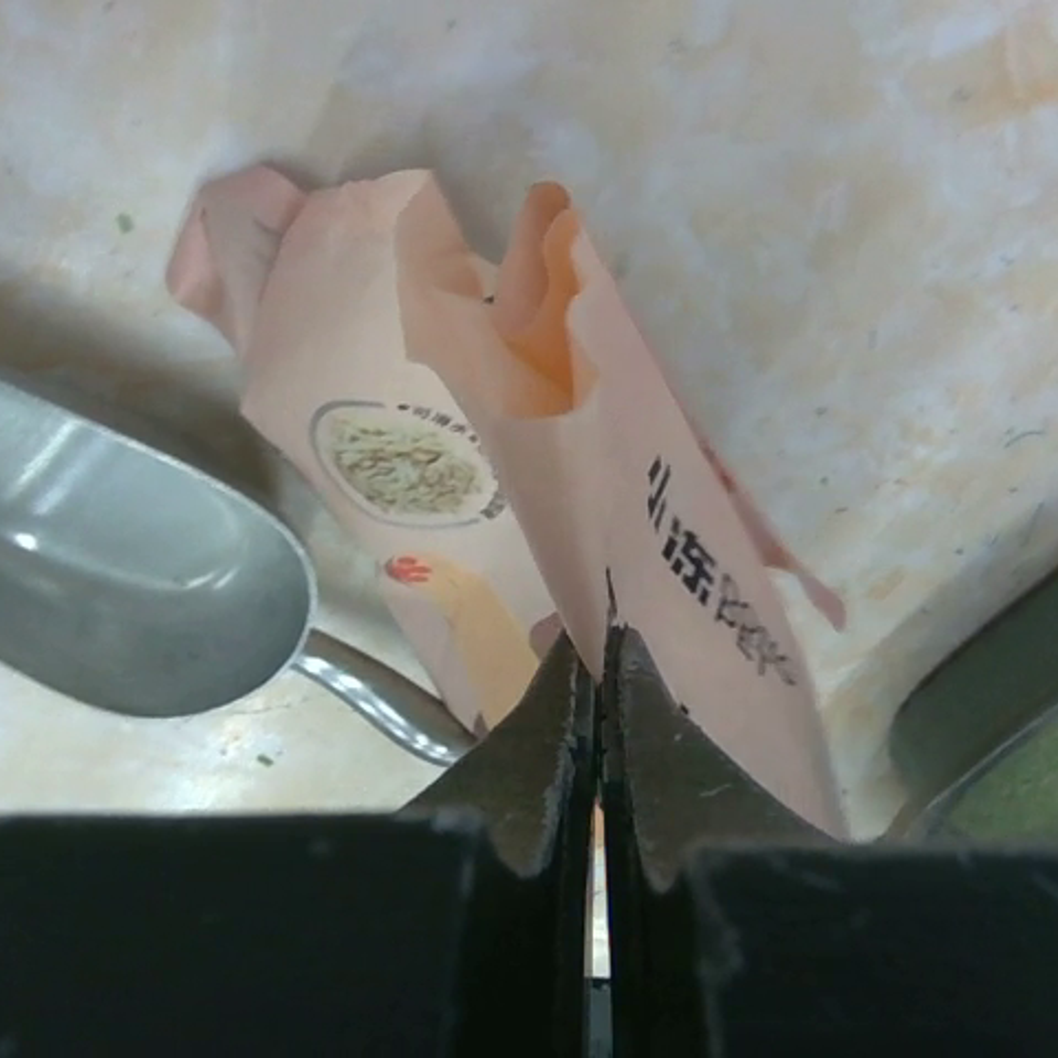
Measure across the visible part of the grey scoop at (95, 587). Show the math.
Actual size ≈ 7.1 cm
Edge pixels: (48, 683), (164, 453)
Size in pixels = √((164 - 48)² + (683 - 453)²) = 258 px
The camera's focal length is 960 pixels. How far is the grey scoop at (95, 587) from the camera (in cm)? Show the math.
Depth = focal length · actual size / size in pixels = 960 · 7.1 / 258 = 26.4 cm
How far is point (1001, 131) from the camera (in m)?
0.313
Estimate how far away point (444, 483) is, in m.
0.213
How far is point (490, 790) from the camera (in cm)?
8.5
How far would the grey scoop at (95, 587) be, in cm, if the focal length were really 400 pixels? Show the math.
Depth = focal length · actual size / size in pixels = 400 · 7.1 / 258 = 11.0 cm
